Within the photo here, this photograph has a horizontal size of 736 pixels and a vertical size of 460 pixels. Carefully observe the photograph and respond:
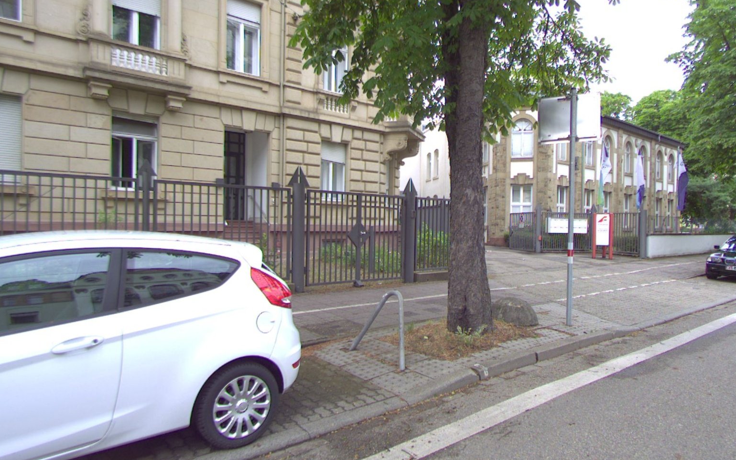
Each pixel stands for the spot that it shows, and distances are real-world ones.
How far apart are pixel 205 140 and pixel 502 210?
17.0 metres

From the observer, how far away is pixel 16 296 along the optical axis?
150 inches

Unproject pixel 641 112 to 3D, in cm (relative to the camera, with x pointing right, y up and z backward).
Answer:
(2787, 1159, -4692)

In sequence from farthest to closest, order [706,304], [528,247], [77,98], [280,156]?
[528,247] > [280,156] > [77,98] > [706,304]

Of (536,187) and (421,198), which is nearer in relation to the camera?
(421,198)

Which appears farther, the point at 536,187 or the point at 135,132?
the point at 536,187

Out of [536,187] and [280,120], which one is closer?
[280,120]

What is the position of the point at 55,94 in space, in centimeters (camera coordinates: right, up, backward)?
(-752, 314, -1181)

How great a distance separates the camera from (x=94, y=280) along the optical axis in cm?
310

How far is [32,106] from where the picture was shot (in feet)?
37.9

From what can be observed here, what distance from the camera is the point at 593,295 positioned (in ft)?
32.4

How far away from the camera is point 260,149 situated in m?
16.1

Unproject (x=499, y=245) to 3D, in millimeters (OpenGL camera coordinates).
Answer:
(7265, -809, -25858)

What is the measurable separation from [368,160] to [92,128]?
865cm

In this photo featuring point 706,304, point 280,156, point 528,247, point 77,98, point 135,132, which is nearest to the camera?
point 706,304

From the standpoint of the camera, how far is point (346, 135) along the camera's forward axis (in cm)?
1680

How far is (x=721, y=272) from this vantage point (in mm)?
13749

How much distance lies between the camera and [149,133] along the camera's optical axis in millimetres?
13408

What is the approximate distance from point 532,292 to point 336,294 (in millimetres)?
4348

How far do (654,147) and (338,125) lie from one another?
27.9 m

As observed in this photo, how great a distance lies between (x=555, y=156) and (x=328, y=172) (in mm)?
14641

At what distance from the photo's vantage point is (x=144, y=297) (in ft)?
13.0

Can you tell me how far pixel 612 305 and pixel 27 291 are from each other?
29.4 feet
